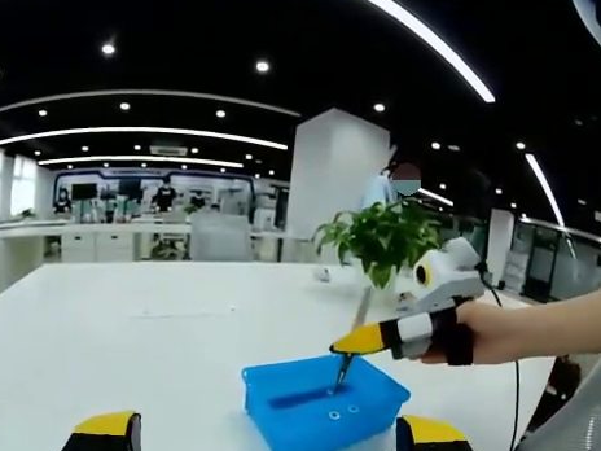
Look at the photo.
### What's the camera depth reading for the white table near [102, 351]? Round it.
approx. 31 centimeters

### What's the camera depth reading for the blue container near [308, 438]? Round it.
approx. 18 centimeters

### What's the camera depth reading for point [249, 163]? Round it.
approx. 531 centimeters

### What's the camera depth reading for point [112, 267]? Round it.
approx. 83 centimeters

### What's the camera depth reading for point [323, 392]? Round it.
approx. 31 centimeters

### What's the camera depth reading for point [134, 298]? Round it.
approx. 57 centimeters

